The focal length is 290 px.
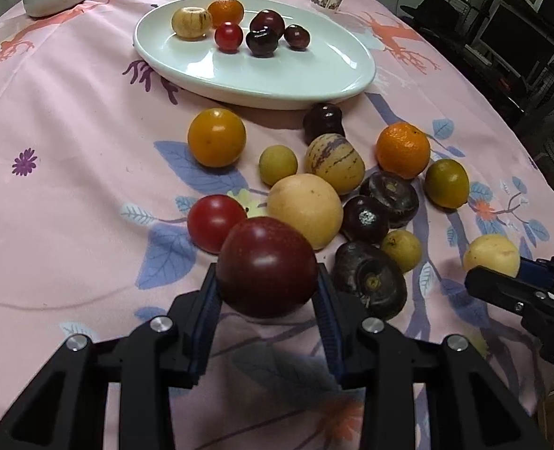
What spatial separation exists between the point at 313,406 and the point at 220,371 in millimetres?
49

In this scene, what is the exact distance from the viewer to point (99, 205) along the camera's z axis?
152 millimetres

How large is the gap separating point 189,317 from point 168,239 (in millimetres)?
77

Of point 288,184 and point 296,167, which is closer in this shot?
point 288,184

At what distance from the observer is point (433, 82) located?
331 mm

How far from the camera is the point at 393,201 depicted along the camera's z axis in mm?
182

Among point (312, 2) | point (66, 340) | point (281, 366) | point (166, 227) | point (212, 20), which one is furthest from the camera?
point (312, 2)

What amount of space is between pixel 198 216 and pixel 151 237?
0.035m

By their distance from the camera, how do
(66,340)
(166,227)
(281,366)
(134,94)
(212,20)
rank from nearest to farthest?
(66,340) < (281,366) < (166,227) < (134,94) < (212,20)

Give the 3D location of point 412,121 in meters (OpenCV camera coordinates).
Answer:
(0.146, -0.108, 0.272)

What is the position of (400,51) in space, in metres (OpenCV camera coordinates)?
(0.200, -0.268, 0.367)

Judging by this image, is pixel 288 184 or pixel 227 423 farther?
pixel 288 184

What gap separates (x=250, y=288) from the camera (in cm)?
9.7

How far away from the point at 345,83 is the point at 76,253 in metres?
0.273

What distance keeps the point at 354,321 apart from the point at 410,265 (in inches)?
3.60

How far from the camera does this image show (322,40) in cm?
30.8

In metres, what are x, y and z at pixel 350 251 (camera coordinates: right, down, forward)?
(0.039, 0.015, 0.152)

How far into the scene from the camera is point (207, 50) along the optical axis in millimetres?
253

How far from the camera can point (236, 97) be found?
0.193 metres

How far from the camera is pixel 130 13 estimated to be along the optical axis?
29.2cm

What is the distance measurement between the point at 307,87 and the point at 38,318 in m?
0.280

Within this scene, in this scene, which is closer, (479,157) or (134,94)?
(134,94)

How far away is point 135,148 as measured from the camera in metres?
0.180
